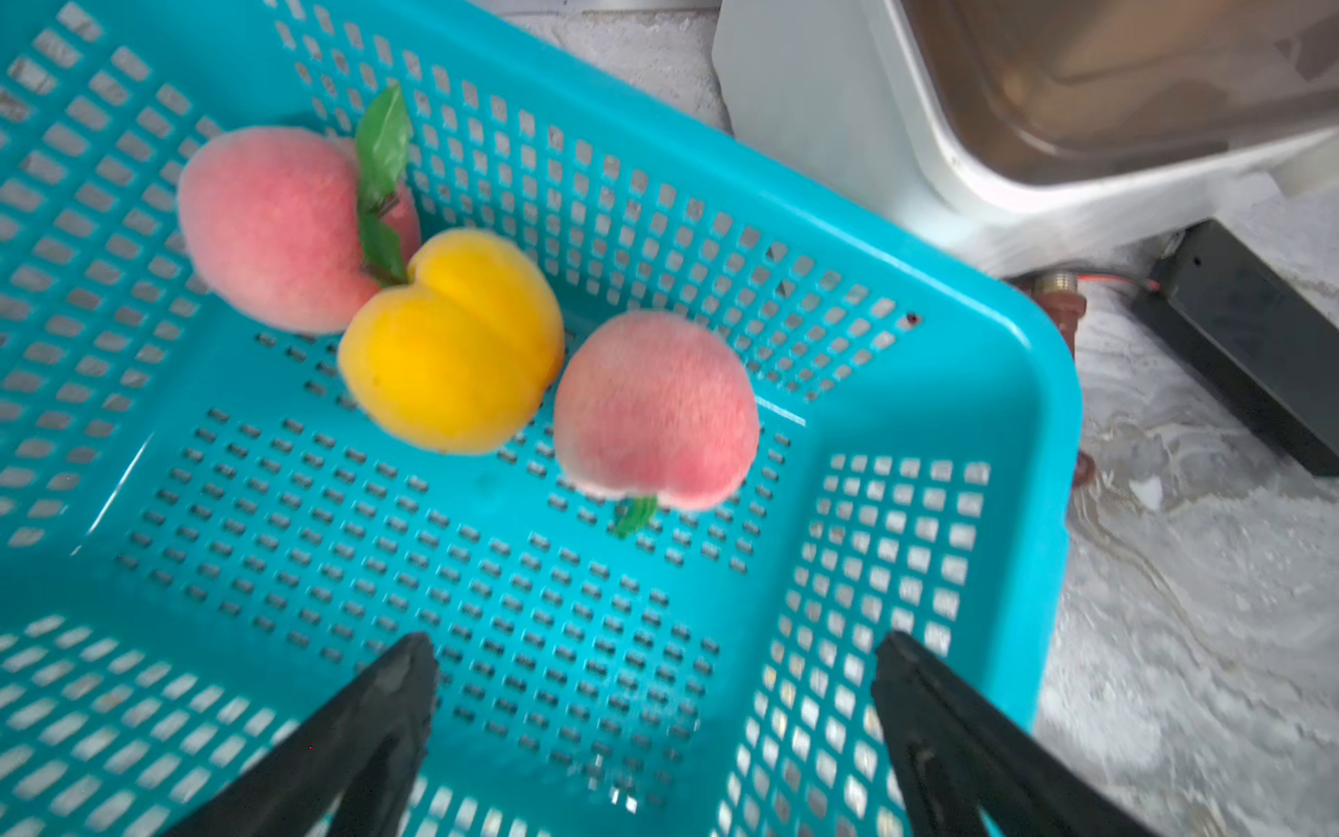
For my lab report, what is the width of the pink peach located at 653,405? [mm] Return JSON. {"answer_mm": 75}
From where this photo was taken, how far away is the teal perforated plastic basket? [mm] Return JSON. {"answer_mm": 199}
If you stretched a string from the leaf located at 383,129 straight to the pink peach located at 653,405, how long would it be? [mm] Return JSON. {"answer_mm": 139}
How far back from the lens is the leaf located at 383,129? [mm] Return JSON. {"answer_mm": 173}
